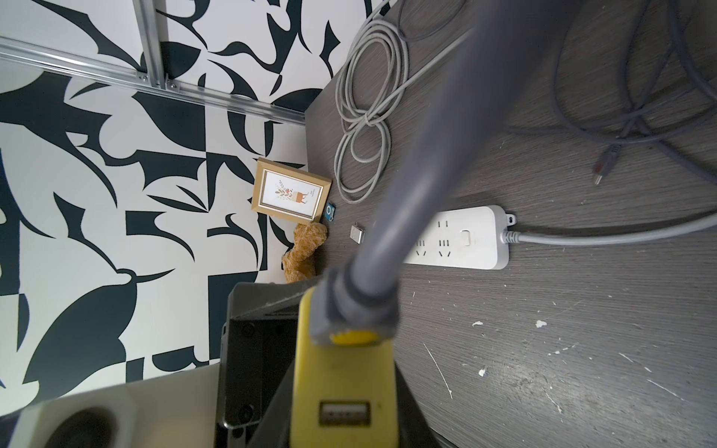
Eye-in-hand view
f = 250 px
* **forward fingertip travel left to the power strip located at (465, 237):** 22.4 centimetres
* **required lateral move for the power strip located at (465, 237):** right
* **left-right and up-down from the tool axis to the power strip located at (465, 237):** right: 15.4 centimetres / down: 6.9 centimetres
